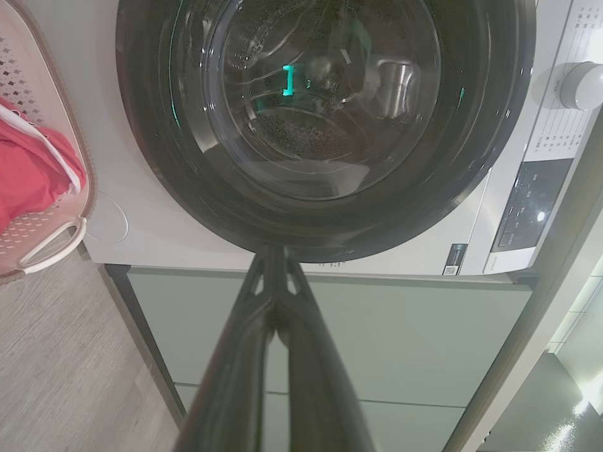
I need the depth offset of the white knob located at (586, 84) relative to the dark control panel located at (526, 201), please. -10.1 cm
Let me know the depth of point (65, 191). 43.5 cm
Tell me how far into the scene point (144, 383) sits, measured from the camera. 84.9 cm
